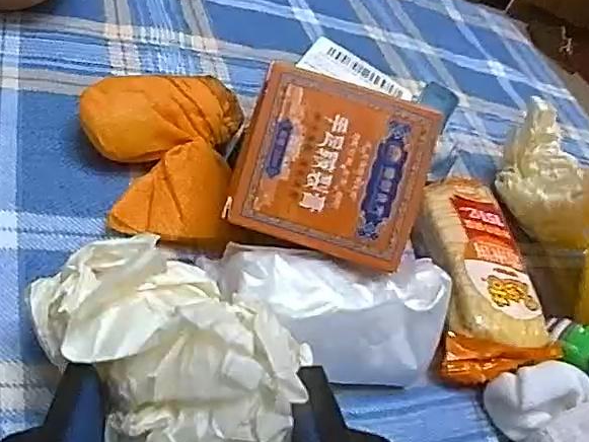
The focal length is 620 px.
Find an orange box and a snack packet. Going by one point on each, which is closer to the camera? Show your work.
Orange box: at (330, 171), depth ≈ 15.6 cm
Snack packet: at (494, 318), depth ≈ 18.3 cm
Comparison: 15.6 < 18.3
Closer to the camera: orange box
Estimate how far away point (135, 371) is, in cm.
11.1
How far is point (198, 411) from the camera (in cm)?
11.0
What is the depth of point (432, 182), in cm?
22.9
